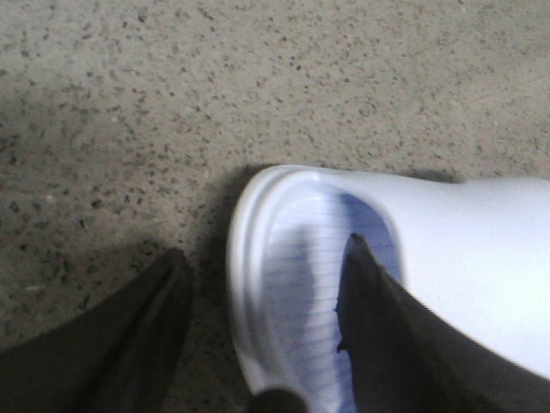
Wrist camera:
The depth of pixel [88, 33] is 5 in.
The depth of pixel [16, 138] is 5 in.
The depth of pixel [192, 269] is 5 in.
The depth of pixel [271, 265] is 5 in.
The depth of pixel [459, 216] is 5 in.
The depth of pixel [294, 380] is 5 in.
